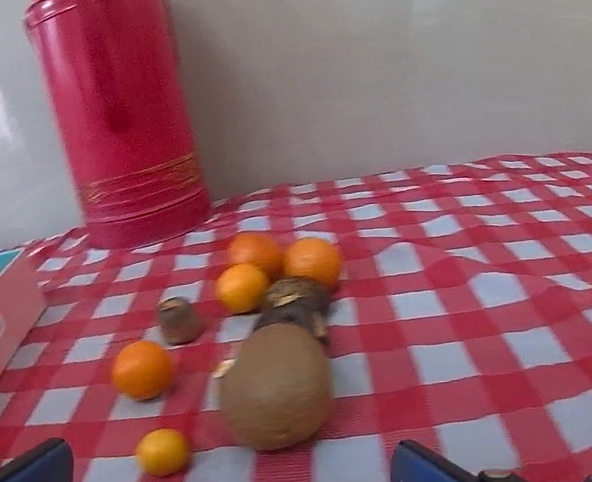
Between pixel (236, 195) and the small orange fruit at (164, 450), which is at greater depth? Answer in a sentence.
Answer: Checking pixel (236, 195) against the small orange fruit at (164, 450), the farther from the camera turns out to be pixel (236, 195).
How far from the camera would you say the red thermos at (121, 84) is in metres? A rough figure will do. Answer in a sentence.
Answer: The red thermos at (121, 84) sits 0.44m from the camera.
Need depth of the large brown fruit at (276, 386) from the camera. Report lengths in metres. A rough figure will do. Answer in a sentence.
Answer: The camera is separated from the large brown fruit at (276, 386) by 0.19m.
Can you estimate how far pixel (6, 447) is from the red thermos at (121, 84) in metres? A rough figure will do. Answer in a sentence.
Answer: The actual distance between the red thermos at (121, 84) and pixel (6, 447) is close to 0.34m.
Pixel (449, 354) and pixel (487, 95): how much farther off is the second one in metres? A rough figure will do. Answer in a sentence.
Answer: Compared with pixel (449, 354), pixel (487, 95) is farther from the lens by 0.35m.
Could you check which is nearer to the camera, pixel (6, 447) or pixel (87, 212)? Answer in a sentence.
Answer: Of pixel (6, 447) and pixel (87, 212), nearest the camera position is pixel (6, 447).
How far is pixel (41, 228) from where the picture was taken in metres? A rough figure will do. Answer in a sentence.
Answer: From where the picture was taken, pixel (41, 228) is about 0.63m away.
